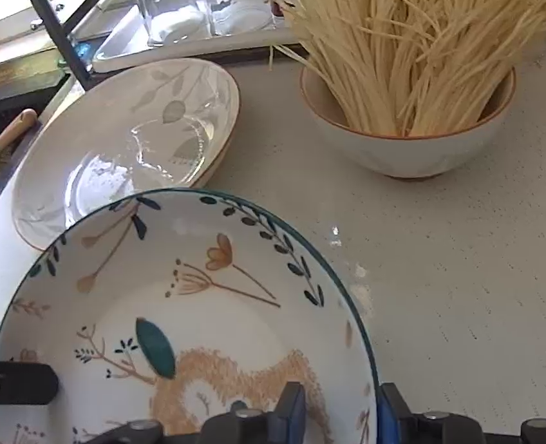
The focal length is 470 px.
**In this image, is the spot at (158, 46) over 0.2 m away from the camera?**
Yes

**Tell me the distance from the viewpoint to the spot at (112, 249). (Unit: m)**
0.193

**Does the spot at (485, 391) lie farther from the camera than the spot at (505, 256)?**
No

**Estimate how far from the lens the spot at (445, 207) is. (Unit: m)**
0.263

